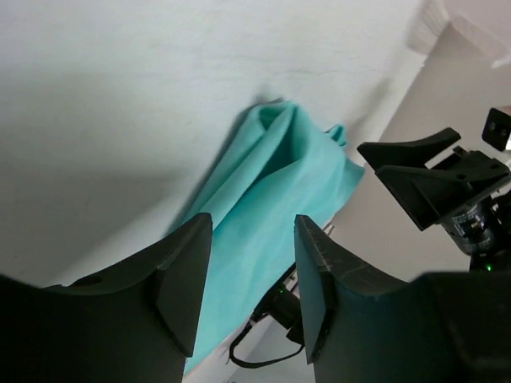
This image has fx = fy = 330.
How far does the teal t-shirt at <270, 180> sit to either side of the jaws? 0.9 cm right.
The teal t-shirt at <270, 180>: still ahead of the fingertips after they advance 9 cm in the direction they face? No.
